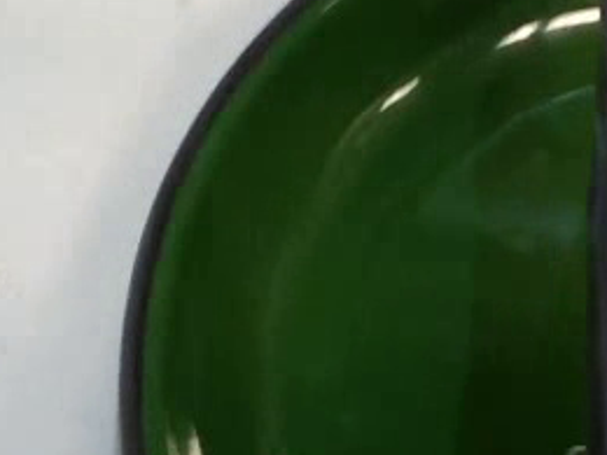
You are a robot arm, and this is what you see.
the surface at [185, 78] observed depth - 32.1 cm
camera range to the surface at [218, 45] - 32.4 cm
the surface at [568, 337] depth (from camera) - 28.3 cm
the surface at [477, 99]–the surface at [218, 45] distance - 6.1 cm
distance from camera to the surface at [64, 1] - 33.1 cm
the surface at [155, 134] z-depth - 31.5 cm
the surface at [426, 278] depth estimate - 29.0 cm
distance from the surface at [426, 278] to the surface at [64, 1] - 10.7 cm
